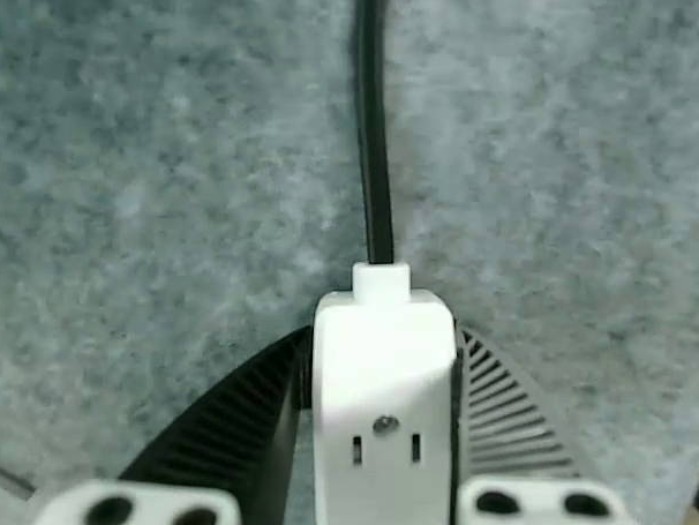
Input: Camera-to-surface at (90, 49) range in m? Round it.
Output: Around 0.10 m
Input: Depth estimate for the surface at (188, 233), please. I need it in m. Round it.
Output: Around 0.11 m
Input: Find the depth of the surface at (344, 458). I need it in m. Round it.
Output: Around 0.12 m
